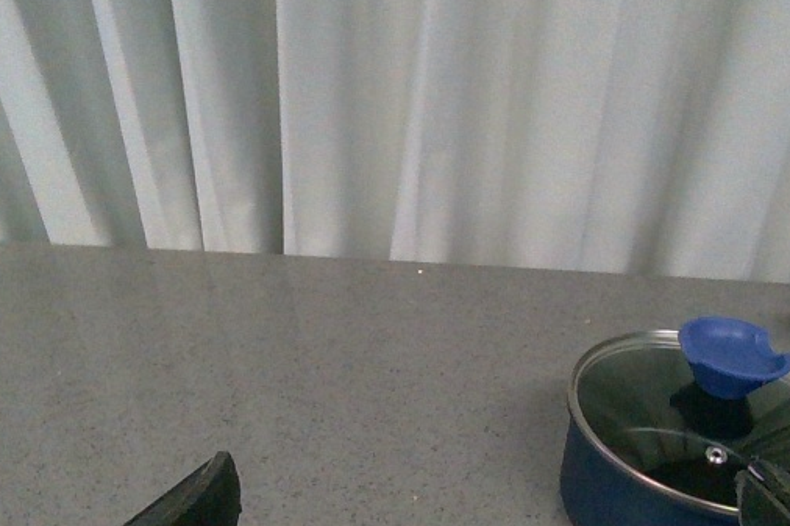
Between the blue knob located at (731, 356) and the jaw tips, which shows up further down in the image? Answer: The jaw tips are further down in the image.
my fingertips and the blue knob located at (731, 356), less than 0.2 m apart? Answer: No
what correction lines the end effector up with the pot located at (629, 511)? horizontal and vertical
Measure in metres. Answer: Approximately 0.103 m right and 0.176 m down.
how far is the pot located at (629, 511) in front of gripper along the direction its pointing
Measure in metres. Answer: 0.171 m from the fingertips.
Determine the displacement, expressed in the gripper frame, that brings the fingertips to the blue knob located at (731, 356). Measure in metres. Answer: You'd move 0.167 m right, 0.112 m down and 0.227 m forward.
